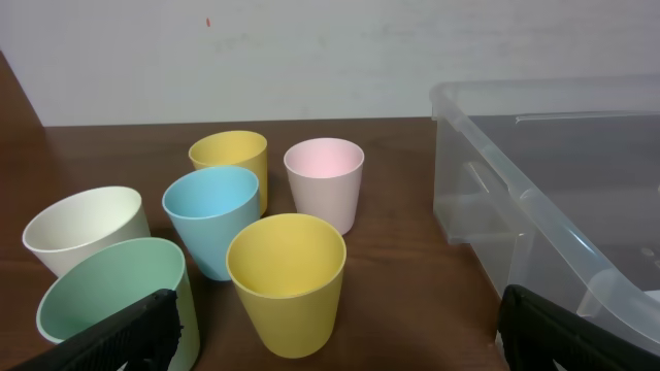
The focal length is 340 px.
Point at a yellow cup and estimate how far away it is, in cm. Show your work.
Position in the image: (287, 250)
Edge pixels: (269, 218), (324, 343)
Span in pixels = sqrt((324 - 269)**2 + (343 - 218)**2) = 137 px
Real span ~ 9.9 cm
Distance from the camera = focal length * real span / span in pixels = 340 * 9.9 / 137 = 24.6 cm
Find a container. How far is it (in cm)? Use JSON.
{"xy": [553, 129], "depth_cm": 35.5}
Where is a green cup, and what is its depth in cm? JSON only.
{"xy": [136, 267], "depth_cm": 23.2}
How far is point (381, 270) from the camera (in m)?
0.308
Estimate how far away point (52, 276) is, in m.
0.309
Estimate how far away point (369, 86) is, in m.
0.560
